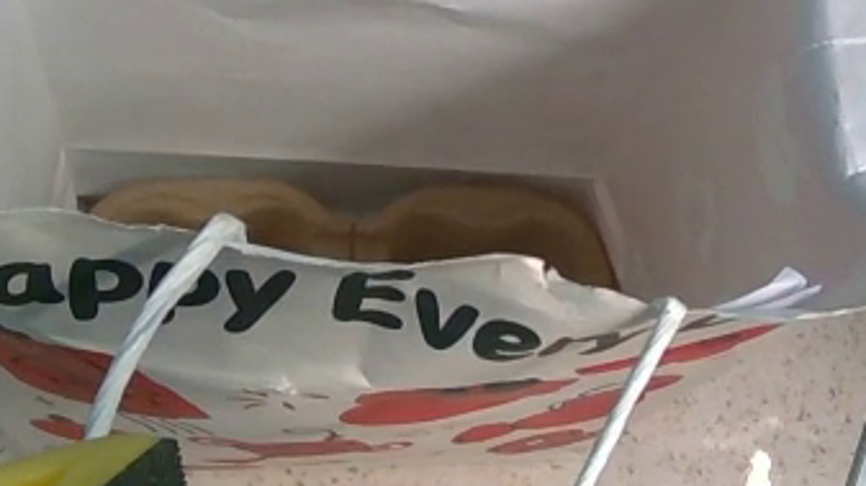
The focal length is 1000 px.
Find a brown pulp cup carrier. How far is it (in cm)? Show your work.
Position in the image: (448, 219)
Opposite edges: (116, 190), (599, 241)
Apparent size = sqrt((599 - 116)^2 + (241 - 190)^2) = 486 px
True size: about 19.5 cm
Depth = focal length * true size / apparent size = 1000 * 19.5 / 486 = 40.1 cm
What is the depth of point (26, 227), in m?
0.156
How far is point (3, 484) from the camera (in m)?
0.079
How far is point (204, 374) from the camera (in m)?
0.198
